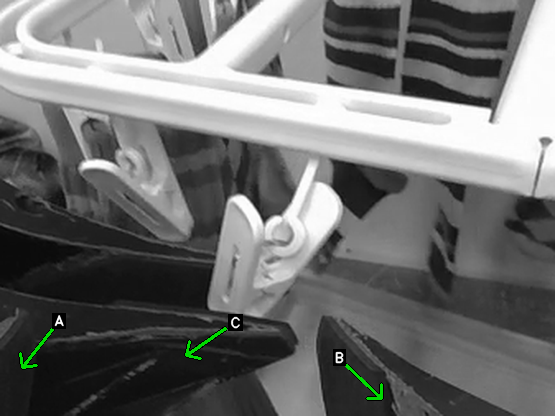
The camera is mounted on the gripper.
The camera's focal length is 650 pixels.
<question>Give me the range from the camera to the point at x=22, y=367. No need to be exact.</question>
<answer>roughly 13 centimetres</answer>
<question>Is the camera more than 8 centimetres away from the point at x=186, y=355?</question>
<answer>yes</answer>
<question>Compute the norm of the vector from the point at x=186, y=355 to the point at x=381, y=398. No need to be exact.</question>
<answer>roughly 9 centimetres</answer>
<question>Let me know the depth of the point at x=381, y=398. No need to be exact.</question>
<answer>roughly 10 centimetres</answer>
